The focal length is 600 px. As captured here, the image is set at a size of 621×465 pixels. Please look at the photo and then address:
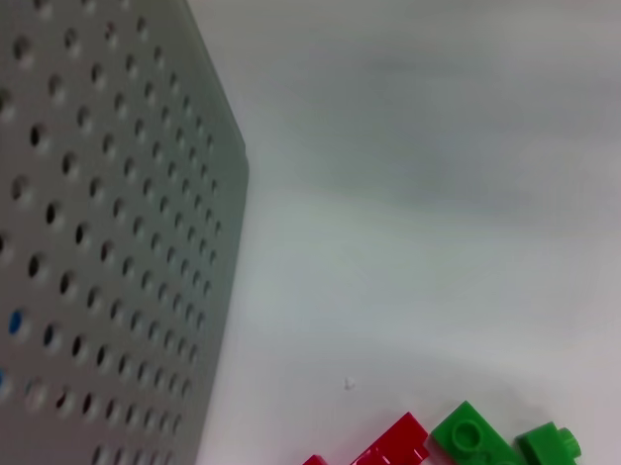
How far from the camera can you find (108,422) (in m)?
0.14

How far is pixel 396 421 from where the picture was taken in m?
0.19

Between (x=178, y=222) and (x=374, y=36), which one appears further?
(x=374, y=36)

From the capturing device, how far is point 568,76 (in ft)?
0.79

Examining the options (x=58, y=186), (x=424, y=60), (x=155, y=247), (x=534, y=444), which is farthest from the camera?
(x=424, y=60)

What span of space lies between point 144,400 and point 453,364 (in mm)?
106

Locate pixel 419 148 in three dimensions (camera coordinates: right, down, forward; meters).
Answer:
(0.043, -0.033, 0.238)

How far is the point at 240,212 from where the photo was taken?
22.1 cm

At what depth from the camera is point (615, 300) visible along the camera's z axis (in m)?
0.21

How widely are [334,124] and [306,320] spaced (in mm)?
83

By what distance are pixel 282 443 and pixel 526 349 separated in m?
0.09

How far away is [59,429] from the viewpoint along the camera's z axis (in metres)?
0.12

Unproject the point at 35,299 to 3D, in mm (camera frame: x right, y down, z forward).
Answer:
(-49, 12, 108)

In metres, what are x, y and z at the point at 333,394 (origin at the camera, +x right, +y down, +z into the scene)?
(0.008, 0.056, 0.209)

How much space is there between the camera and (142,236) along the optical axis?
145mm

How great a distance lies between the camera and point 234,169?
8.33 inches

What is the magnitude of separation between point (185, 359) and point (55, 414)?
0.201 ft

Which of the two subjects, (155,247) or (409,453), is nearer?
(155,247)

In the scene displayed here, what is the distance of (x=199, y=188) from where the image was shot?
0.18 metres

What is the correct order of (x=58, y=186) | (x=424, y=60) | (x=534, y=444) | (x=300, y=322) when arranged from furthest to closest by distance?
(x=424, y=60), (x=300, y=322), (x=534, y=444), (x=58, y=186)

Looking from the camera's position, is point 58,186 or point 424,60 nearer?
point 58,186

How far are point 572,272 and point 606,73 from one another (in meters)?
0.08

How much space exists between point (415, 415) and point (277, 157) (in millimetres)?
113
